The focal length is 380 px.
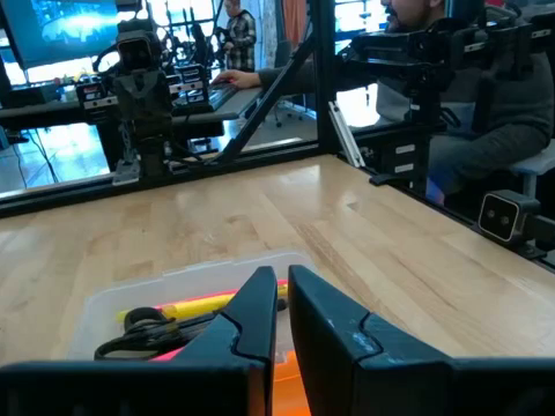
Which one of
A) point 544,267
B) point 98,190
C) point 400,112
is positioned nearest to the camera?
point 544,267

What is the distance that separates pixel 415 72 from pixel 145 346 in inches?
28.84

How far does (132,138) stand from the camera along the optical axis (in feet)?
2.211

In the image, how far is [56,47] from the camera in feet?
3.350

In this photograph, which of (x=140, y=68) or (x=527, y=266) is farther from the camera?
(x=140, y=68)

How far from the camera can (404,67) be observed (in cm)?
79.1

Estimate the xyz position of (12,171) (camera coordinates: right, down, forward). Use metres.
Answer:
(-2.516, -0.347, 3.324)

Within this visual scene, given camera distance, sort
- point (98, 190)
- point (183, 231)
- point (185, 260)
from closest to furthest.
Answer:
1. point (185, 260)
2. point (183, 231)
3. point (98, 190)

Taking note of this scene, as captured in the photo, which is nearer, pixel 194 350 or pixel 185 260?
pixel 194 350

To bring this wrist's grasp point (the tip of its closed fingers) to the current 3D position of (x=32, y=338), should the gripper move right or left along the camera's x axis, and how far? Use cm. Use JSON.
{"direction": "left", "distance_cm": 23.9}

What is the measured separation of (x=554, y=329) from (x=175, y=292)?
1.052 ft

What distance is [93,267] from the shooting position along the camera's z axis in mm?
454

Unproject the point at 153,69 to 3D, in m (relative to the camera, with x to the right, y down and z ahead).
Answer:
(-0.182, -0.203, 0.535)

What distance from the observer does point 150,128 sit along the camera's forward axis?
0.675 metres

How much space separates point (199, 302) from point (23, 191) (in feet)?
1.924

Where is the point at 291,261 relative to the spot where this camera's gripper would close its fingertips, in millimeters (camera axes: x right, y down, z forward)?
(14, 35, 279)

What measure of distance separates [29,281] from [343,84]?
0.660 m

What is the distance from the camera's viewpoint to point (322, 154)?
0.779 meters

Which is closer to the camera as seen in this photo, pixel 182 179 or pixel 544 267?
pixel 544 267

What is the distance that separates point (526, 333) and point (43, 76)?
1.264 metres

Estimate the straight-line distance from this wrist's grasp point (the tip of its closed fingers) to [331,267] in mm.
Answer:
310

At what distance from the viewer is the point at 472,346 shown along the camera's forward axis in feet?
0.986

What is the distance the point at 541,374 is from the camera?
0.038 m

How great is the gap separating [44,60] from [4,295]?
86.8cm

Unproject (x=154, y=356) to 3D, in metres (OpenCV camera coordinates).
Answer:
(-0.101, 0.122, 0.297)

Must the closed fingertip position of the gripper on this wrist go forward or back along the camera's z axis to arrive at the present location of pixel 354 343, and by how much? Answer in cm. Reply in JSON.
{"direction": "back", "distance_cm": 4.6}

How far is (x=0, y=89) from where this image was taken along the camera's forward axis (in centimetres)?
101.4
